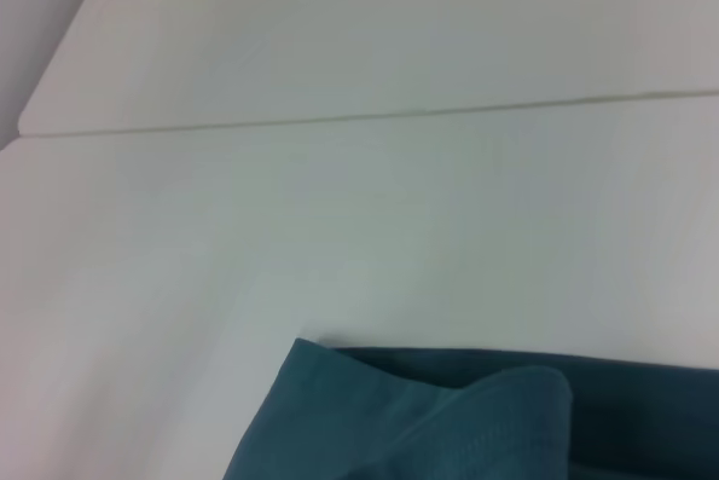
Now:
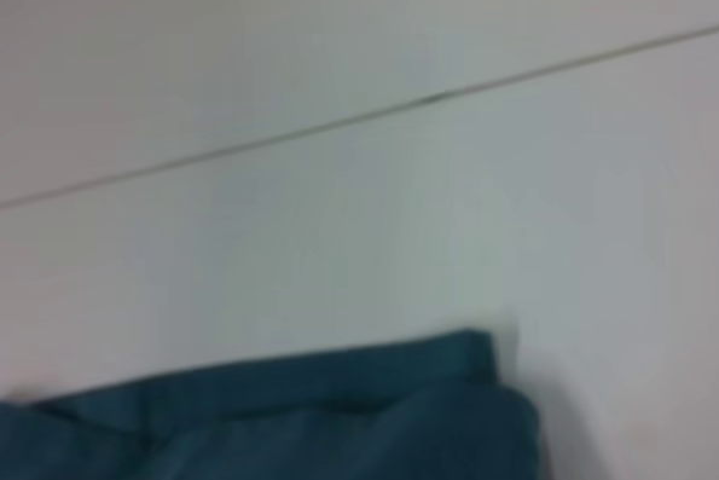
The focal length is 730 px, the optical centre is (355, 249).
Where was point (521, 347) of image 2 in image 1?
out of view
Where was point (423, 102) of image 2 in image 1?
out of view
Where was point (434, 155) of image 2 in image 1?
out of view
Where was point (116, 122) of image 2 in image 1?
[517, 51]
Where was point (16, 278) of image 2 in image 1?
[400, 191]
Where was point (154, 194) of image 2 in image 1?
[560, 131]
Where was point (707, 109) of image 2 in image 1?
out of view
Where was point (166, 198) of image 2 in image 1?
[575, 138]
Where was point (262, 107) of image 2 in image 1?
[705, 56]
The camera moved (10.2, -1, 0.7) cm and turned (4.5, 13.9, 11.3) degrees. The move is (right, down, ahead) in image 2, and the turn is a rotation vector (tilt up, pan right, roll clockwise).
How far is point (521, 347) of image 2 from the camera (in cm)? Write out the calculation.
In image 1: out of view, so can't triangulate
Depth by eye ≈ 25.3 cm
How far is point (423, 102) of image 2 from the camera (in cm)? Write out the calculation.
In image 1: out of view, so can't triangulate
Depth by eye ≈ 32.3 cm
